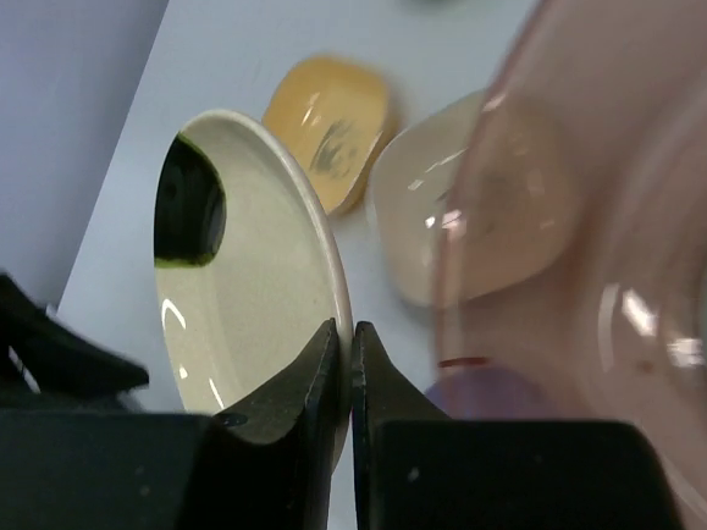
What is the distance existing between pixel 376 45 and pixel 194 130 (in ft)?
0.995

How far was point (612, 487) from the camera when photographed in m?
0.030

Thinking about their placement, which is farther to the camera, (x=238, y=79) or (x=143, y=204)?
(x=143, y=204)

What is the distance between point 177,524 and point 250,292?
0.188 m

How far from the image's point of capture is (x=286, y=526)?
0.062 m

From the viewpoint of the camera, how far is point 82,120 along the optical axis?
0.709m

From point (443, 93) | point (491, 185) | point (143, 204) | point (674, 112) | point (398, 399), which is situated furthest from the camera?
point (143, 204)

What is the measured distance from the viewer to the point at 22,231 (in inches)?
27.75

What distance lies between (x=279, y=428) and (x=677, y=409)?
28.5cm

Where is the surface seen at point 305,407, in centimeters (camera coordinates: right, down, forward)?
(-0.8, 2.5, 8.2)

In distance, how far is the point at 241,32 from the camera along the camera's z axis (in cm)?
58.5

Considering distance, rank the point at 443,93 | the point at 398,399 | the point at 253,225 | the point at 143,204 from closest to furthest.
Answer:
the point at 398,399 → the point at 253,225 → the point at 443,93 → the point at 143,204

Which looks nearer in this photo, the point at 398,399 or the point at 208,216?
the point at 398,399

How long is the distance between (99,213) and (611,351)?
27.19 inches

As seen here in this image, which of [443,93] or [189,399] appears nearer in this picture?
[189,399]

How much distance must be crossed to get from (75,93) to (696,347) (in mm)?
785

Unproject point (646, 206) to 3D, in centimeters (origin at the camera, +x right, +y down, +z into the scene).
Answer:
(18.5, -3.7, 29.5)

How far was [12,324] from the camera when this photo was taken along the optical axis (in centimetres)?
31.1

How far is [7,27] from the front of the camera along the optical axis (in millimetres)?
616

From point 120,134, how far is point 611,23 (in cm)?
68.4

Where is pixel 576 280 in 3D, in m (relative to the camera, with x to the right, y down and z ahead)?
(0.148, 0.010, 0.311)

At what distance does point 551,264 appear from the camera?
0.323 metres

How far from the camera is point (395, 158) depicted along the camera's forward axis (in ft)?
1.246
